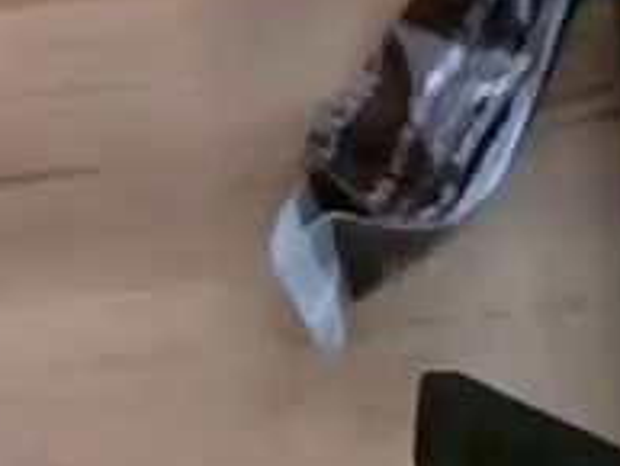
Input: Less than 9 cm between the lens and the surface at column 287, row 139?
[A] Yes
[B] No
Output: [B] No
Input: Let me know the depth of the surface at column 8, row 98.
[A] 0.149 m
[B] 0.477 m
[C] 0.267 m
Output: [A] 0.149 m
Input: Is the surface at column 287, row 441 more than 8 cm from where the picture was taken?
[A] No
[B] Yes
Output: [B] Yes
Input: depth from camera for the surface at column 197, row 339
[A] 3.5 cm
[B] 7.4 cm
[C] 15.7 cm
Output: [C] 15.7 cm
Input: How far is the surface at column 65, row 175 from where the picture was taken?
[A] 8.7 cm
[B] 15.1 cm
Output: [B] 15.1 cm
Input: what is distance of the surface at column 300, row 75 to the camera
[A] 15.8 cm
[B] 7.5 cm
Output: [A] 15.8 cm
